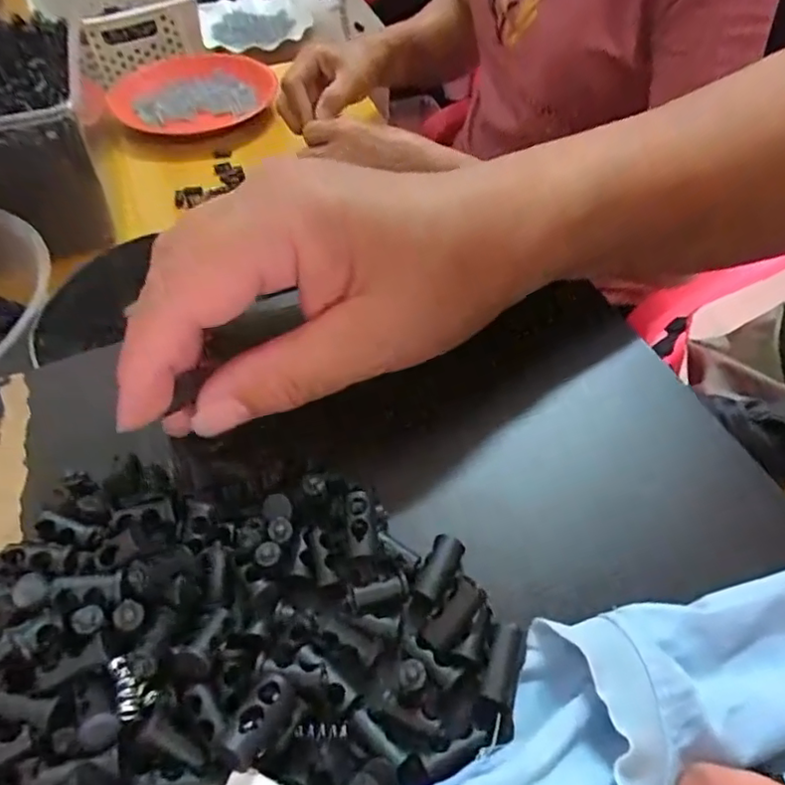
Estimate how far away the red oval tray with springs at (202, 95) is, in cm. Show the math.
Edge pixels: (109, 108), (278, 80)
True size ≈ 21.2 cm
Apparent size = √((278 − 109)² + (108 − 80)²) = 171 px
Focal length ≈ 580 px
Depth = focal length × true size / apparent size = 580 × 21.2 / 171 = 71.9 cm
